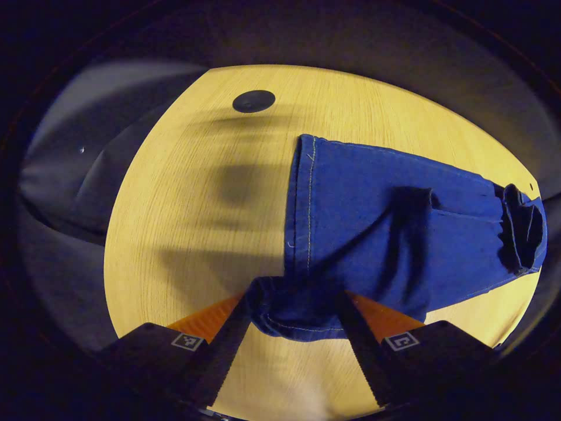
What is the depth value of the blue jeans @ (391, 221)? Tell me briefly.
Answer:
The blue jeans @ (391, 221) sits about 0.144 meters away.
Which one's nearer, the surface at (439, 239) or the surface at (432, 156)? Tell me briefly.
Answer:
the surface at (439, 239)
Tell me the distance from the viewpoint to the wooden table @ (186, 193). Tell me briefly.
Answer:
It's about 0.162 meters away.
What is the depth value of the surface at (360, 113)? Tell me briefly.
Answer:
I'd estimate 0.182 meters.
I'd like the distance from the camera to the surface at (415, 164). Tell me briefly.
Answer:
Maybe 0.159 meters.
So how far is the surface at (339, 140) from the blue jeans @ (391, 221)? Tell me briefly.
Answer:
It's about 0.105 meters.
Estimate the true distance between the wooden table @ (186, 193) and the surface at (439, 239). Tell me briefly.
Answer:
I get 0.254 meters.
